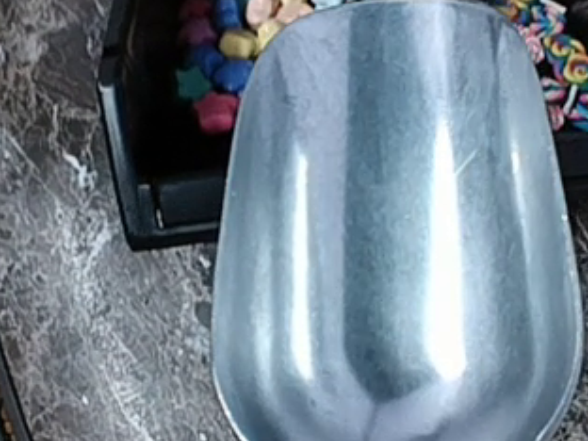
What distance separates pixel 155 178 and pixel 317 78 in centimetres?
13.3

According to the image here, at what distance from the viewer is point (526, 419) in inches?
3.77

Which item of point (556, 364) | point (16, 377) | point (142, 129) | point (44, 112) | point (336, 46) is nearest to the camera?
point (556, 364)

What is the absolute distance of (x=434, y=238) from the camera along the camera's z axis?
11.8 centimetres

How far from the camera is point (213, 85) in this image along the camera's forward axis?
31.4 cm

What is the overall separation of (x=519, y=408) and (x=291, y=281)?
0.05 meters

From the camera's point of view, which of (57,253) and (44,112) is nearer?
(57,253)

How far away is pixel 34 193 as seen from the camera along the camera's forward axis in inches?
14.95

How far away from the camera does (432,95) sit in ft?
0.42

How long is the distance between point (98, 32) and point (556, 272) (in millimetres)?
371

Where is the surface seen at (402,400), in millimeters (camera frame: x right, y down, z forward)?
(18, 31, 106)

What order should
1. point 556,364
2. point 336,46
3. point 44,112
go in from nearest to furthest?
point 556,364
point 336,46
point 44,112

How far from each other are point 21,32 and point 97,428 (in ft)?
0.87

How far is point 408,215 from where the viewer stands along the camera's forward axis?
12.0 centimetres

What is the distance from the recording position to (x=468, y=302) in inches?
4.37

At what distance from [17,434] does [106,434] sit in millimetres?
59

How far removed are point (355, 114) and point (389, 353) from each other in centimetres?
4.9

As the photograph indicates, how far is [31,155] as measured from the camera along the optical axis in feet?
1.27

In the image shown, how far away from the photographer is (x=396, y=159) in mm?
125

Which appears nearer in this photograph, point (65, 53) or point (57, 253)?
point (57, 253)

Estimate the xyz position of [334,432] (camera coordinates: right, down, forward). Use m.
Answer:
(0.006, 0.035, 0.102)

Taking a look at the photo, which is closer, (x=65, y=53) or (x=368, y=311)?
(x=368, y=311)

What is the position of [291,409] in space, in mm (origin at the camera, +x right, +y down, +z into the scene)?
(-1, 31, 104)
